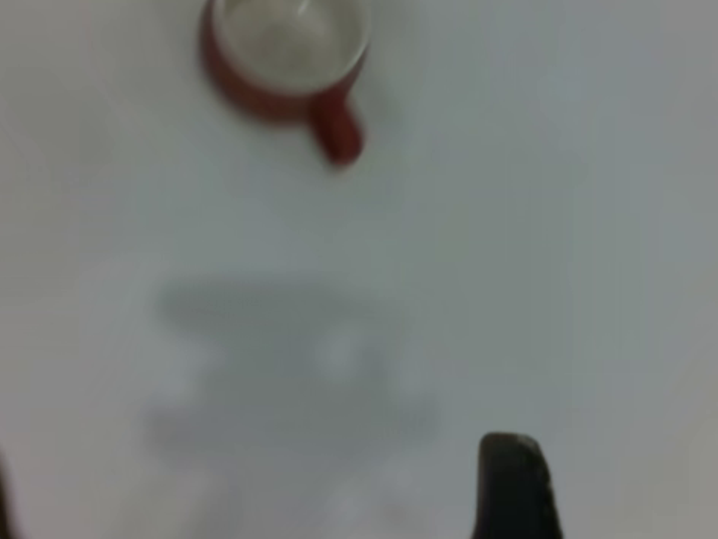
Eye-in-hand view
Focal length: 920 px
Question: Which is farther out, the red cup near <285, 40> or the spot at pixel <388, 146>?
(A) the spot at pixel <388, 146>
(B) the red cup near <285, 40>
Answer: A

Question: does the spot at pixel <560, 305> sit further than 120 cm away from the lens
(A) Yes
(B) No
Answer: B

Question: Depth to the spot at pixel <374, 6>, please.
(A) 57 cm
(B) 118 cm
Answer: A

Question: Estimate the distance that separates the red cup near <285, 40> and the spot at pixel <123, 209>.
(A) 14 cm
(B) 19 cm
Answer: A

Question: How far is the spot at pixel <606, 224> from where the picture was taken?
(A) 60 cm
(B) 120 cm
Answer: A

